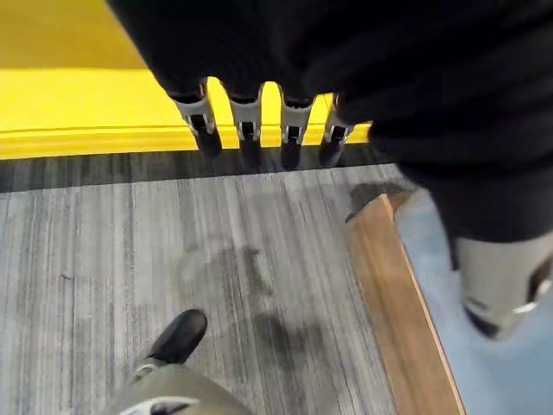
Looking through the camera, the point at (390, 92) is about 6.1 cm away.
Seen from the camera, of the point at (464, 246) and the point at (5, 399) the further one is the point at (5, 399).
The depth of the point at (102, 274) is 55.6 cm.
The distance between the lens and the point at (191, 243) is 61.4 cm.
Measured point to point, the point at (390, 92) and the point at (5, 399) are 72.7 cm apart.
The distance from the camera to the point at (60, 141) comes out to 41.0 cm.
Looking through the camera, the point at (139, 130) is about 43.2 cm away.
